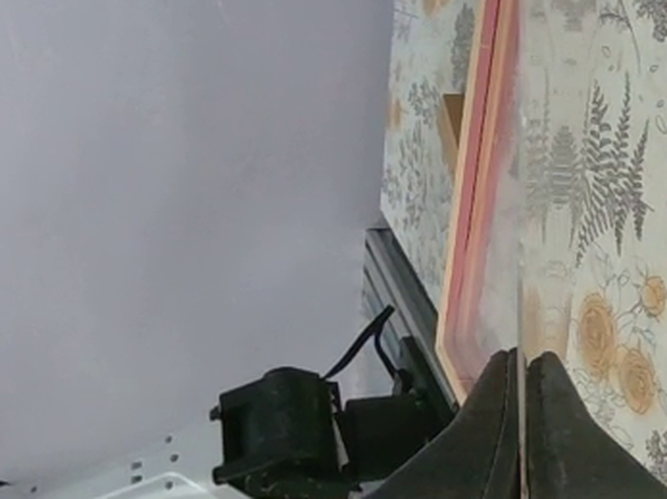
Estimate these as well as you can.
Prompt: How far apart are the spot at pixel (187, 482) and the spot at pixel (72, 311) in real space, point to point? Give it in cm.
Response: 33.8 cm

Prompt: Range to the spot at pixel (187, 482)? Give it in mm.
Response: 597 mm

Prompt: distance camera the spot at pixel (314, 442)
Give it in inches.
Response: 22.6 in

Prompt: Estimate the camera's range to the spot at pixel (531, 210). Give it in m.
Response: 0.440 m

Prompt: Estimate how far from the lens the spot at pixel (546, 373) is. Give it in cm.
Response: 12.3 cm

